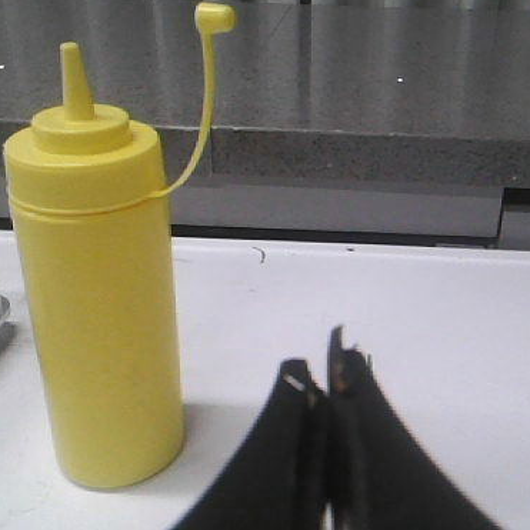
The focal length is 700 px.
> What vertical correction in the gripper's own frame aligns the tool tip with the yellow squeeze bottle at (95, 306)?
Down: 6.5 cm
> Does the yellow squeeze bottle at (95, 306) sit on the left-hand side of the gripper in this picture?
Yes
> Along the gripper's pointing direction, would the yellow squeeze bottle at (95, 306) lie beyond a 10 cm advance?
Yes
